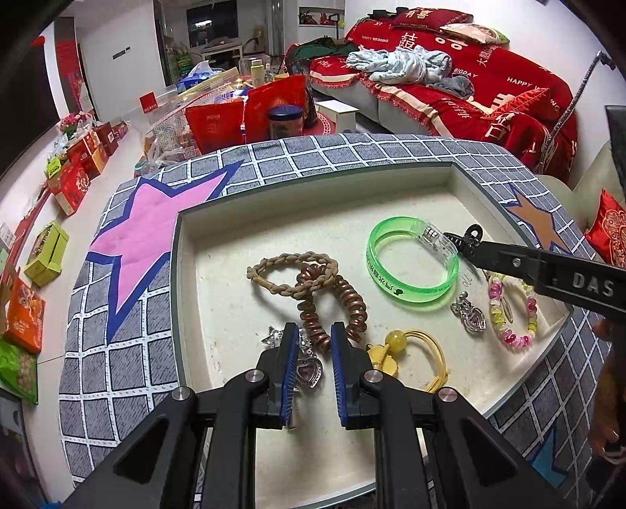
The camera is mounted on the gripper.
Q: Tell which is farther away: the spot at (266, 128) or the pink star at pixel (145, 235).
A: The spot at (266, 128).
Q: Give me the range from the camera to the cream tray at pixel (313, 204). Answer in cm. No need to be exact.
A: 21 centimeters.
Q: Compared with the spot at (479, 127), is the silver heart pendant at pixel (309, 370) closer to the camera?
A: Yes.
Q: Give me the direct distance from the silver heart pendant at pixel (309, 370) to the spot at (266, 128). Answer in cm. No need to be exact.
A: 61 centimeters.
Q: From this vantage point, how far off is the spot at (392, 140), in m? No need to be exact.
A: 0.31 meters.
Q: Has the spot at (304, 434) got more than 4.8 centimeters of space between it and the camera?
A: Yes.
